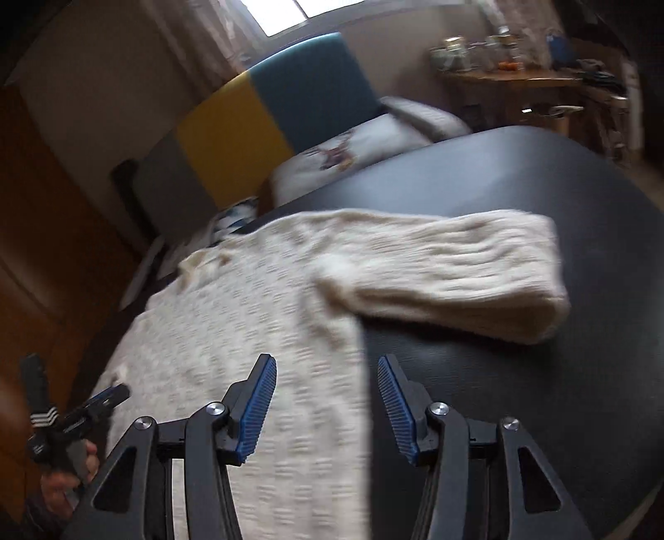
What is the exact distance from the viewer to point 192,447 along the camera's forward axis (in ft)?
0.179

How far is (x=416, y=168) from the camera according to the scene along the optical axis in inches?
13.53

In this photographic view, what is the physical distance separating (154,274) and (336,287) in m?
0.948

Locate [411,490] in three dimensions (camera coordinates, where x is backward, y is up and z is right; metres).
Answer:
(-0.113, -0.122, 0.051)

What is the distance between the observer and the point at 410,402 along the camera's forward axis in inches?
3.13

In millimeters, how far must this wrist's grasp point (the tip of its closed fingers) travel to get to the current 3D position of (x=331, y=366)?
61

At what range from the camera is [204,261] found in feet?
1.395

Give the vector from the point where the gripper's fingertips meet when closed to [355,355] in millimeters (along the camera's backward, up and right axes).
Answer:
(-56, -12, 21)

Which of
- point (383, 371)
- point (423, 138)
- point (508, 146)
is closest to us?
point (383, 371)

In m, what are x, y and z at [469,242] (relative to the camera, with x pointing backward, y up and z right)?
(-0.210, 0.044, 0.134)

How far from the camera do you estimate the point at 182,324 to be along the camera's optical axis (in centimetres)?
32.8

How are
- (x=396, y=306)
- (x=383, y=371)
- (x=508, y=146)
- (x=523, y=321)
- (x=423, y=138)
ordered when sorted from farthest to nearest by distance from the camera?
(x=423, y=138)
(x=508, y=146)
(x=396, y=306)
(x=523, y=321)
(x=383, y=371)

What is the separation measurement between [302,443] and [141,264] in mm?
1108

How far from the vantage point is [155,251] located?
3.263 ft

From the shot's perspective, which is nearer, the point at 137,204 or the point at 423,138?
the point at 423,138

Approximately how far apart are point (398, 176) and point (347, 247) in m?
0.168

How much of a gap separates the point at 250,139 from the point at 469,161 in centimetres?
80.1

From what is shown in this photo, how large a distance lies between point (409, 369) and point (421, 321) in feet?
0.133

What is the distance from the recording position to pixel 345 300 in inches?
8.71

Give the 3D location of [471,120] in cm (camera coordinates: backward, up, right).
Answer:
(-87.5, 80.8, 69.5)

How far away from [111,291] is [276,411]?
5.111 feet

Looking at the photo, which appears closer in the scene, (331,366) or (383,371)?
(383,371)

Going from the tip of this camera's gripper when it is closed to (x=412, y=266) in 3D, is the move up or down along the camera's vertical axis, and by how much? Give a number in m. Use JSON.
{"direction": "up", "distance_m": 0.057}

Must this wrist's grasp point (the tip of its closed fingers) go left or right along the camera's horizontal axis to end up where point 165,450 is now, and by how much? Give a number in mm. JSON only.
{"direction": "left", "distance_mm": 54}

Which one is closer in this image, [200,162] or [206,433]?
[206,433]

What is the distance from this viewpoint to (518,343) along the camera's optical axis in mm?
143

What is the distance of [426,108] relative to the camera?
1.796ft
